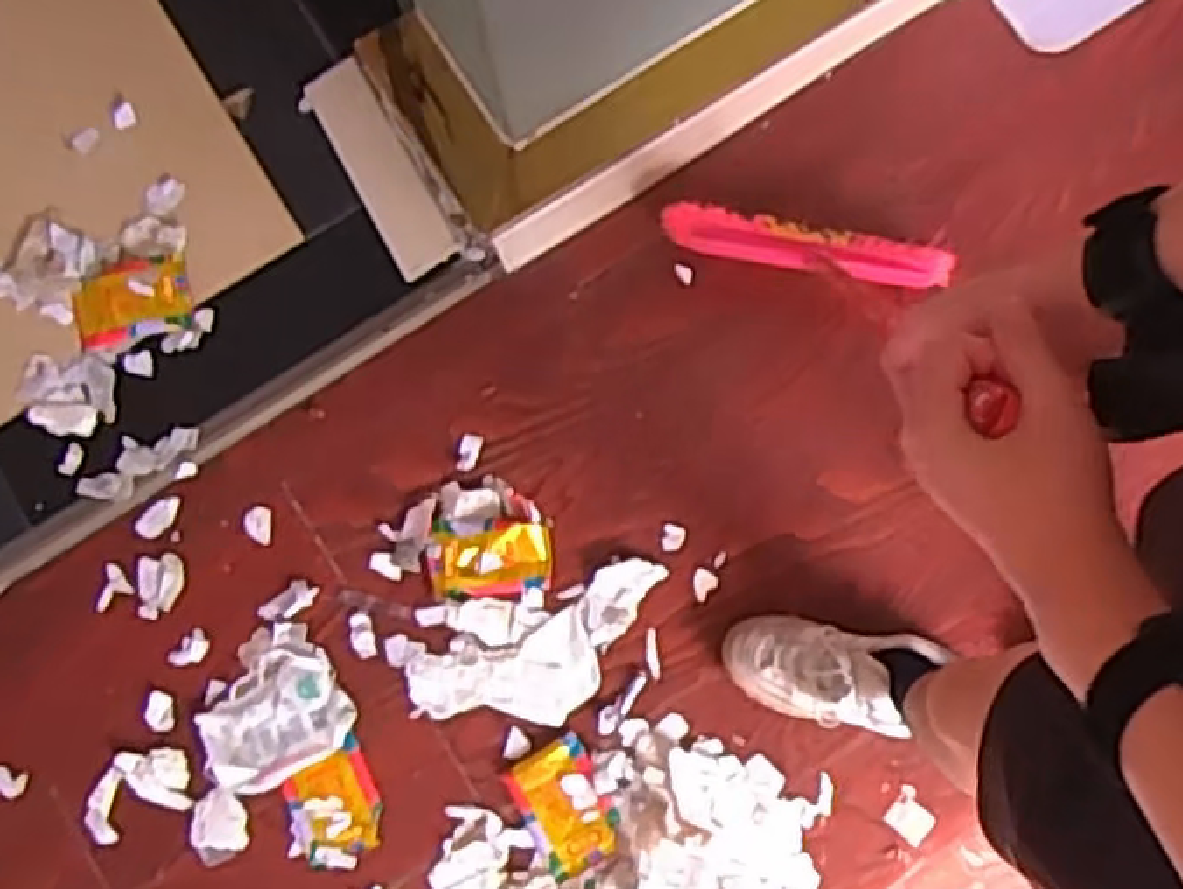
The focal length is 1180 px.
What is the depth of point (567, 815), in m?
1.257
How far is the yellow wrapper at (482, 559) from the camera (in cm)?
131.7
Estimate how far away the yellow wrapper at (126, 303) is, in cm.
139.3
